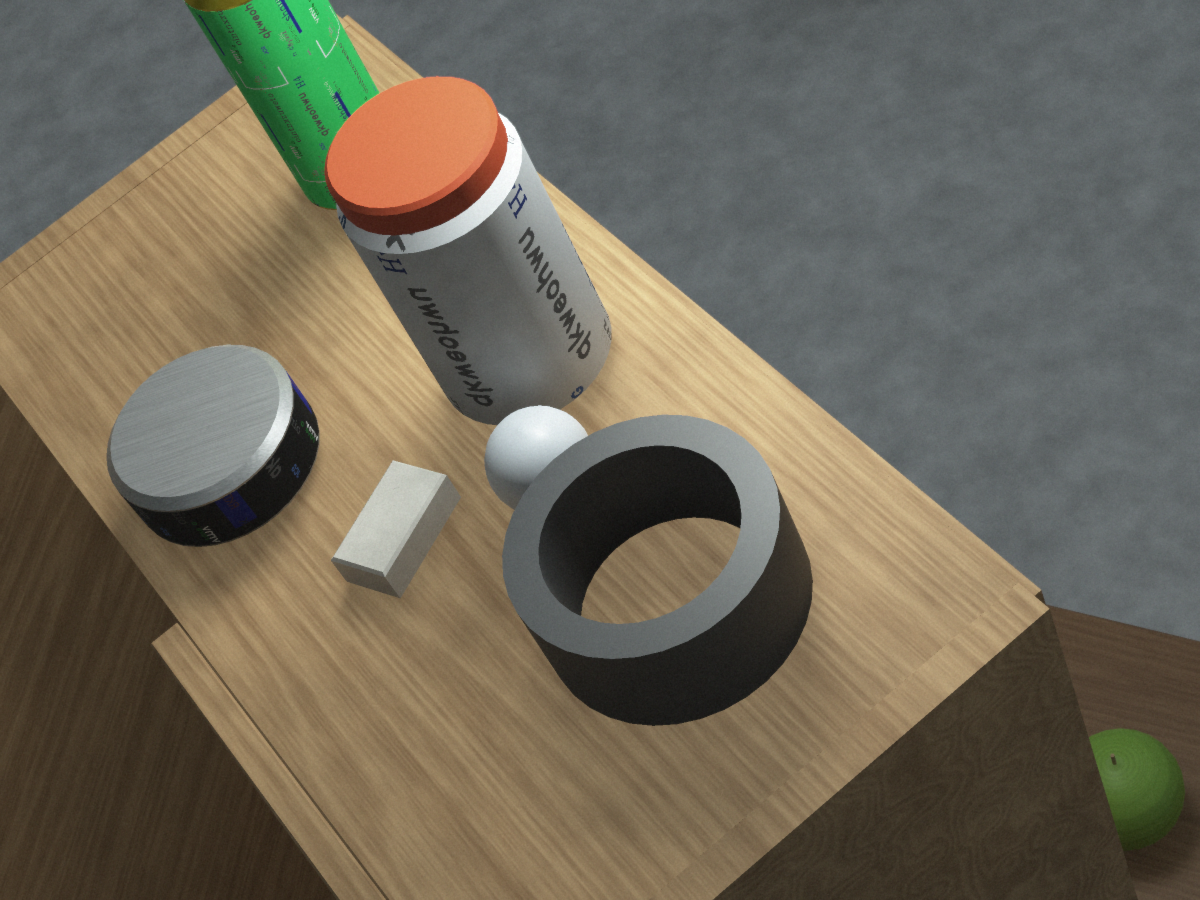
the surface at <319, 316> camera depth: 38 inches
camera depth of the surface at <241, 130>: 42 inches
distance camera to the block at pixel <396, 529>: 34 inches
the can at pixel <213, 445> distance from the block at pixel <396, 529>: 4 inches
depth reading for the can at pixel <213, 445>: 35 inches
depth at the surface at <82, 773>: 45 inches
